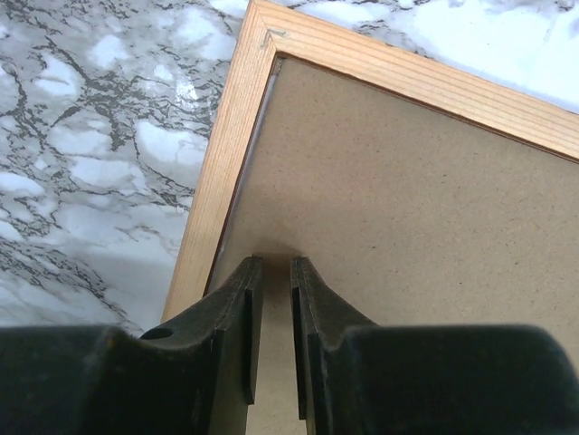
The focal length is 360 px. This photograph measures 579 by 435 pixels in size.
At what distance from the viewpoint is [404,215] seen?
0.143 m

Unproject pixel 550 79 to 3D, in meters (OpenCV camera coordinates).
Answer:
(0.104, -0.056, 0.141)

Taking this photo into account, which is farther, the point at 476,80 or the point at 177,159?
the point at 177,159

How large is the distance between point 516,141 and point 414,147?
39 millimetres

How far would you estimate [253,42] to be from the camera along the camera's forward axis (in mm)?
127

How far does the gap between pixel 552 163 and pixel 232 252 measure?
0.132m

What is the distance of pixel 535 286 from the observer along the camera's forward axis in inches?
5.91

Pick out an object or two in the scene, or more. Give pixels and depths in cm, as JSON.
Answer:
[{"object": "backing board", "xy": [407, 227], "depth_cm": 14.4}]

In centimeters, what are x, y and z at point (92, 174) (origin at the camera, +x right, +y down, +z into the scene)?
(-8.7, -2.0, 15.4)

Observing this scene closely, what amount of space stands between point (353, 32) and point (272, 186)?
0.208 ft

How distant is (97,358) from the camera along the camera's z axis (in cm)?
3.3

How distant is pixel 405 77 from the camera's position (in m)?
0.128

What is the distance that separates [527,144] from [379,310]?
0.290 ft

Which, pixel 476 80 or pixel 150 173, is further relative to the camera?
pixel 150 173

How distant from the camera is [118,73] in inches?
5.65

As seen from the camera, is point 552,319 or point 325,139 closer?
point 325,139

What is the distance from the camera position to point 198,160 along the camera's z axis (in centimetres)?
15.2

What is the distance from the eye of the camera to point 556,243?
0.145 meters
